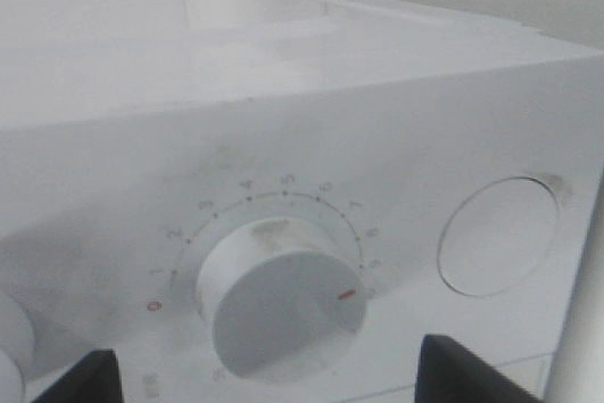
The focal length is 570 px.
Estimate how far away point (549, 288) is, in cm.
16.2
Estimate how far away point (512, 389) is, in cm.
9.9
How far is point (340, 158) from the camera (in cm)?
12.8
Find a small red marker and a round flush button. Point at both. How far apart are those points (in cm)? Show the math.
Small red marker: at (347, 295), depth ≈ 12.7 cm
Round flush button: at (498, 238), depth ≈ 14.9 cm
Difference across the image ≈ 4.5 cm
Depth difference = 14.9 − 12.7 = 2.2 cm
Distance = √(difference across the image² + depth difference²) = √(4.5² + 2.2²) = 5.0 cm
